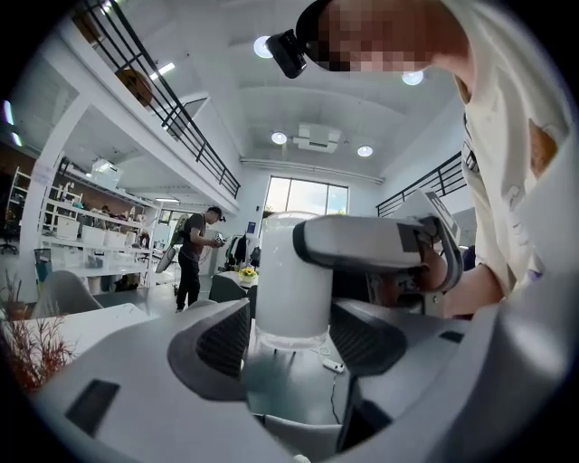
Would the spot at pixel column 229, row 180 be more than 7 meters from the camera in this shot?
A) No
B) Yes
A)
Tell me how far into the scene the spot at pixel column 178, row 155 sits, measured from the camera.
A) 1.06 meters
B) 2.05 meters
B)
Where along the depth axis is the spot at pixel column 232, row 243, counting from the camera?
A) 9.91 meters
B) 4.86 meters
B)
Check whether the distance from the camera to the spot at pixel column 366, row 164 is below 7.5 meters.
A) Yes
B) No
A)
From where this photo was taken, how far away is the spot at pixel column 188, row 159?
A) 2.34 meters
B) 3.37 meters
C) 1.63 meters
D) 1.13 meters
A)
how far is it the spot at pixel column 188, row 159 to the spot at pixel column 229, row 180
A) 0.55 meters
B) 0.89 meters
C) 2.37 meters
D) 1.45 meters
C)
